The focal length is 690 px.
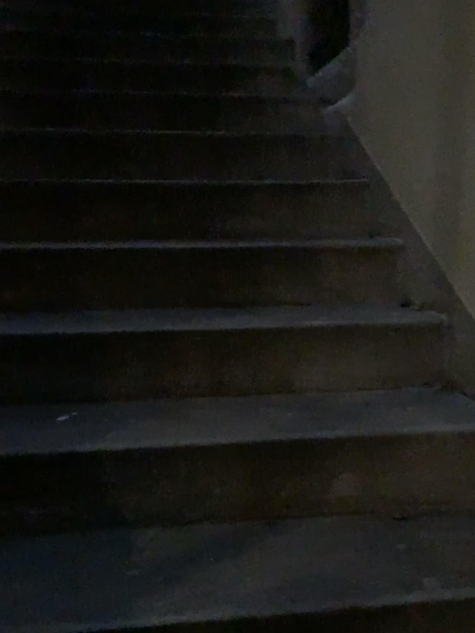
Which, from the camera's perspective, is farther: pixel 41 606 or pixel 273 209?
pixel 273 209

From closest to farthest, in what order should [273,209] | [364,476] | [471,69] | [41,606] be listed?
1. [41,606]
2. [364,476]
3. [471,69]
4. [273,209]

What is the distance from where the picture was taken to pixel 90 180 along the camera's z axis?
2.31 metres

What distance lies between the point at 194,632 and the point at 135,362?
72cm

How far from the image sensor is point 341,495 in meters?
1.40

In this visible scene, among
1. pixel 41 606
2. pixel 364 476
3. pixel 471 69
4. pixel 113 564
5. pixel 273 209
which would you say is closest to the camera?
pixel 41 606

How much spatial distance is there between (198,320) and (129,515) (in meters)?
0.55

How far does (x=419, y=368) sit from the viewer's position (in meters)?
1.73

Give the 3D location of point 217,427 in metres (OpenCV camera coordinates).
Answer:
(-0.04, 0.23, 1.44)

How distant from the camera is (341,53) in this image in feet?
8.97

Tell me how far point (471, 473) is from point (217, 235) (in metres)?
1.05

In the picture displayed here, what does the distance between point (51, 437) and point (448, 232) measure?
1.08 meters

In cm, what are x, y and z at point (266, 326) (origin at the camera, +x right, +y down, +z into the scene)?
(7, 3, 170)

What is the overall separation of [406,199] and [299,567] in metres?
1.22

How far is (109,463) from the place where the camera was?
133 centimetres

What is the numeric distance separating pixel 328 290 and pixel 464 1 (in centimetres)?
79

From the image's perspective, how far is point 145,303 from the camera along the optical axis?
191 cm

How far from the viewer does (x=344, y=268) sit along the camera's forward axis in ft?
6.69

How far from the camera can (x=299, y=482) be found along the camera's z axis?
1393 millimetres

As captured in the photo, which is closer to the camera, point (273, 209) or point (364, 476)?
point (364, 476)

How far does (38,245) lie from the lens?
193cm

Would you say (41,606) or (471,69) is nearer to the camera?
(41,606)

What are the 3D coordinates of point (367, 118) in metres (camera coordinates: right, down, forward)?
(0.44, -0.67, 2.38)
